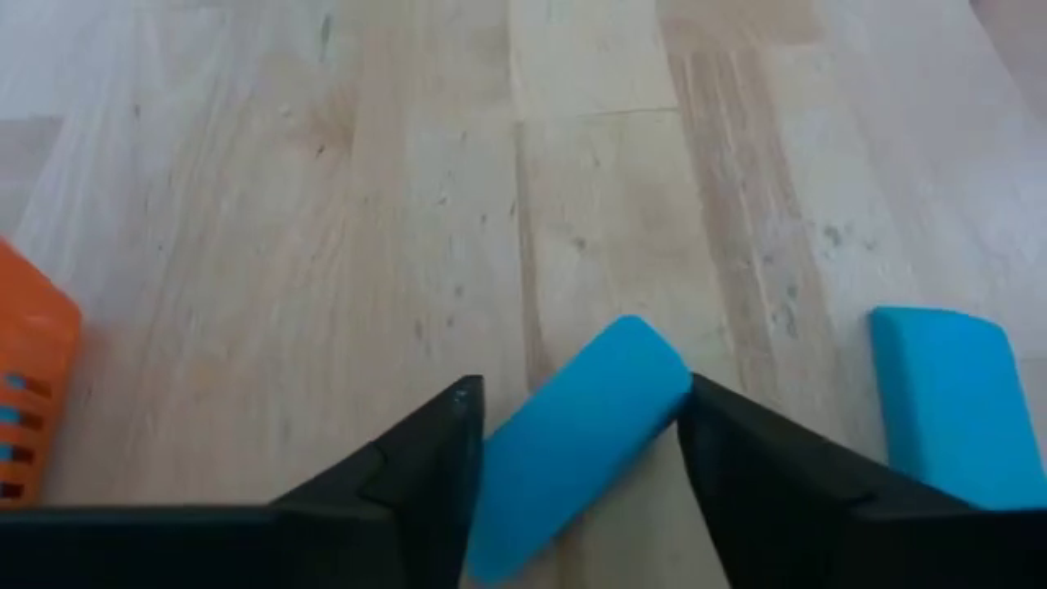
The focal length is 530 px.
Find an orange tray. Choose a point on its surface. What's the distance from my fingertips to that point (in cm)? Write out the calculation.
Where the fingertips would meet: pixel (577, 392), depth ≈ 11.0 cm
Orange tray: pixel (38, 310), depth ≈ 10.6 cm
Ahead = object depth − fingertip depth = 10.6 − 11.0 = -0.4 cm
Right of the fingertips ≈ -10.9 cm
Down from the fingertips ≈ -1.7 cm
Straight-line distance = √(ahead² + right² + down²) = √((-0.4)² + (-10.9)² + (-1.7)²) = 11.0 cm
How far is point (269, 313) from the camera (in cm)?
11.8
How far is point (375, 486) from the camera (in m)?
0.062
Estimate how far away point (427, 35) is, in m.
0.143
